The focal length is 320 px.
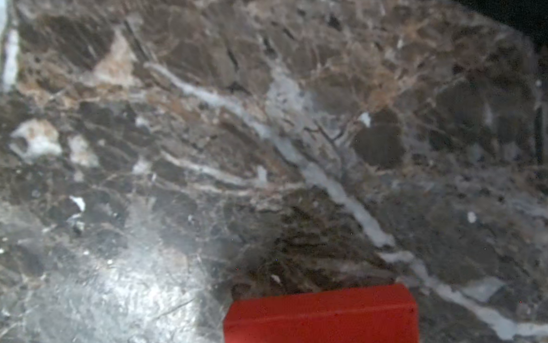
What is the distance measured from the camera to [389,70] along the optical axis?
98 millimetres

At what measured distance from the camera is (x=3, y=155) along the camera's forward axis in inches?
4.42

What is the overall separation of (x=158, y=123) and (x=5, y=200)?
6.0 cm

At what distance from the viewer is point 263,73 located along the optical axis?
0.335 feet

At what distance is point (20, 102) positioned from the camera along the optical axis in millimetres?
110

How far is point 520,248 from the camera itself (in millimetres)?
99

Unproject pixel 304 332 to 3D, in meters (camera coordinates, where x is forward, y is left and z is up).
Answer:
(0.092, -0.010, -0.046)

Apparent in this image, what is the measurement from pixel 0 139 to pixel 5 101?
12 mm

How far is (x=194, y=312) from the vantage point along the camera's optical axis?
0.367ft

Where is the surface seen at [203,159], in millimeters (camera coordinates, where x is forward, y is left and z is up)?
(107, 23, 3)

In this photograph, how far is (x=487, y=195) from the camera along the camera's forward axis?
98 mm

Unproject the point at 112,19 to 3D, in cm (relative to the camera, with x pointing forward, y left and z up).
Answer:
(10.5, 4.9, 4.3)

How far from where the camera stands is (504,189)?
3.85 inches

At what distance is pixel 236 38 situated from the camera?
4.02 inches

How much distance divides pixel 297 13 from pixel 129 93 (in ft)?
0.188

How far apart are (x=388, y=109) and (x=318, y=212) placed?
1.48 inches

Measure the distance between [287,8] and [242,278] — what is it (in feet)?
0.269

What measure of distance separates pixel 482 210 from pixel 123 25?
4.96 inches
